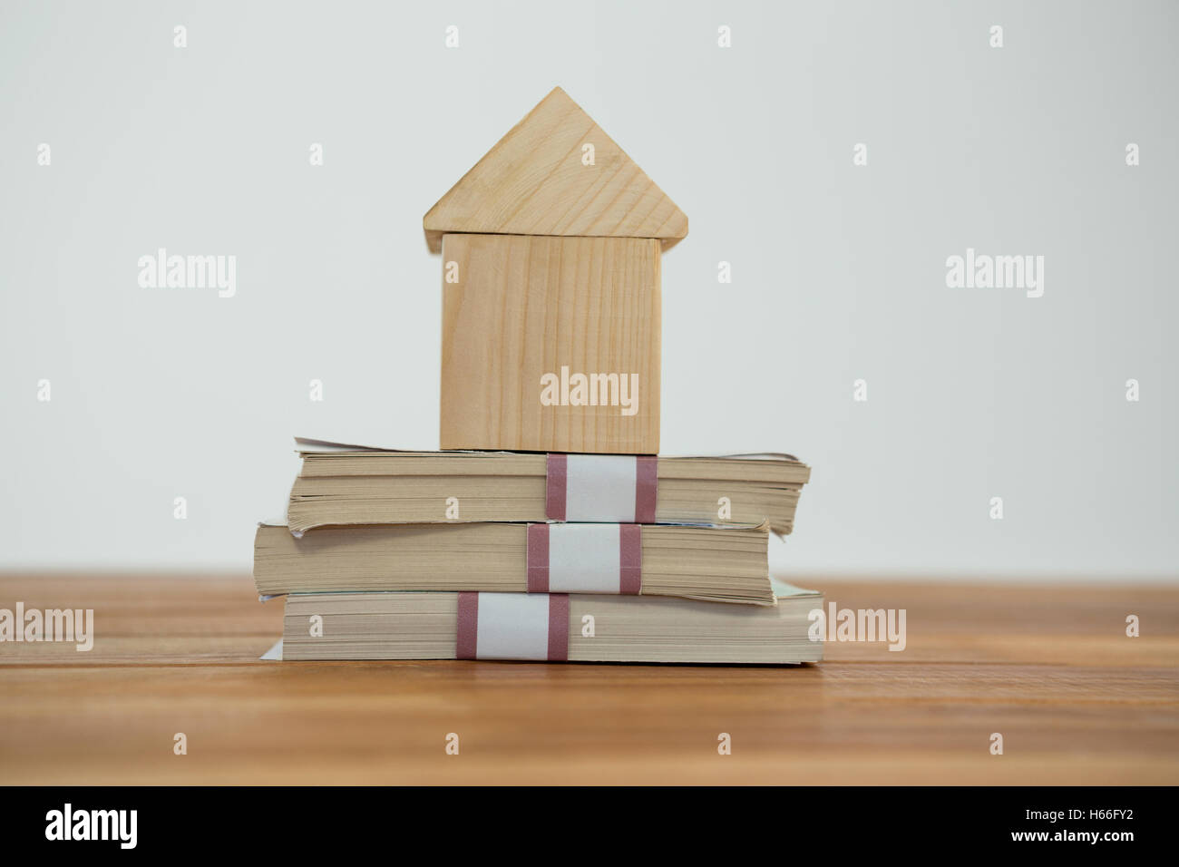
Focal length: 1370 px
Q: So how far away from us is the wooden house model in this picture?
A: 40 cm
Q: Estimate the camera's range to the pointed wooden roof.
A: 40 cm
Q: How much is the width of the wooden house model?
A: 6 cm
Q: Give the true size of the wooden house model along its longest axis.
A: 11 cm
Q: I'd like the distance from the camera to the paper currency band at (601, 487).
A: 39 cm
